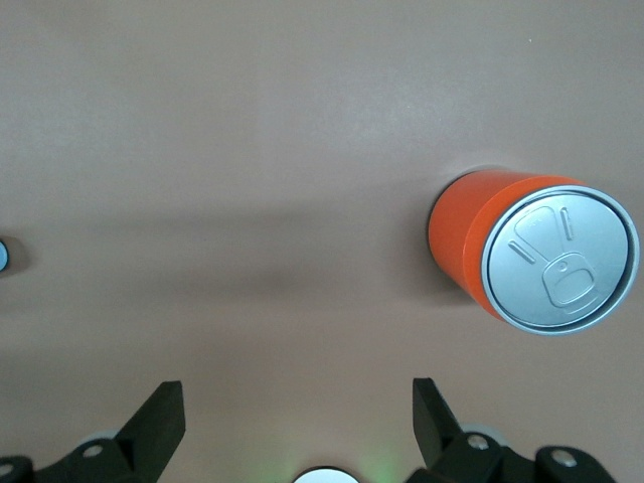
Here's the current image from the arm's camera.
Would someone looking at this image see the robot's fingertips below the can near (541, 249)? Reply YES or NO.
YES
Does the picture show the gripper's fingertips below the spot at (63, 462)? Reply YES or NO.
NO
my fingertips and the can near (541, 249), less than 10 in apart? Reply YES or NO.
NO
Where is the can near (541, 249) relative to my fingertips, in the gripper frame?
right by 9.6 in, up by 1.0 in, forward by 9.8 in
